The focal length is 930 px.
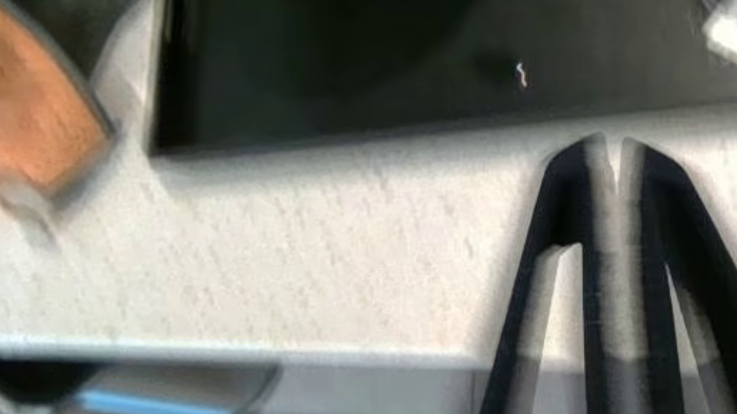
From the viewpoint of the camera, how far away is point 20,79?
418 millimetres

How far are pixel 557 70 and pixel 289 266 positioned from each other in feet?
0.433

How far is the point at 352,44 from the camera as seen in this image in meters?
0.386

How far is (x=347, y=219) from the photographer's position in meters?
0.377

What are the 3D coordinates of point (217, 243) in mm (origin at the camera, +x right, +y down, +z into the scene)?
(-59, 15, 398)

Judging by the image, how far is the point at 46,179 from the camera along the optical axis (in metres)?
0.414

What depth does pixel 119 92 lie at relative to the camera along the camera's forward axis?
428 mm

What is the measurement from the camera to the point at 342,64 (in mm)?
386

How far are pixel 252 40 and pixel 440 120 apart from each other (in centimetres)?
9.4

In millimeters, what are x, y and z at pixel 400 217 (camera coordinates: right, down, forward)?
(15, 4, 368)

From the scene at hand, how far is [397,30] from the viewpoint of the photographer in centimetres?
37.9

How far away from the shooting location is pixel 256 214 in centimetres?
39.4

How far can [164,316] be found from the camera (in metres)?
0.402

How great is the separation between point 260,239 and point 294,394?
900 mm

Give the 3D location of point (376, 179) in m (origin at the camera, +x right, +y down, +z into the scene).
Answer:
(0.005, -0.011, 0.375)

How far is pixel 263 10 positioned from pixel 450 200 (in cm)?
11.9
